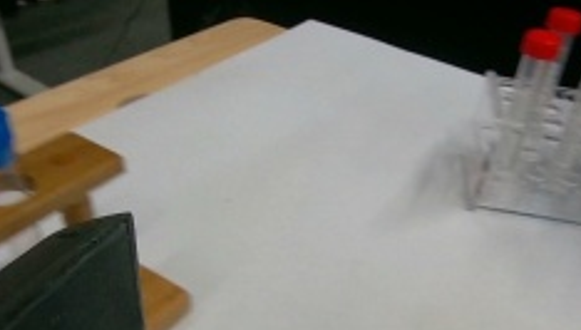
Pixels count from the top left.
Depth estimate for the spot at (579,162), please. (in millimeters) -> 355
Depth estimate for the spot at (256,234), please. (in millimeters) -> 343
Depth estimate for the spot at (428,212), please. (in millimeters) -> 371
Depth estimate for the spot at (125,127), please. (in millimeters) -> 440
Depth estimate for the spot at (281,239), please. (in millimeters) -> 341
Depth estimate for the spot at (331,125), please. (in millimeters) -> 463
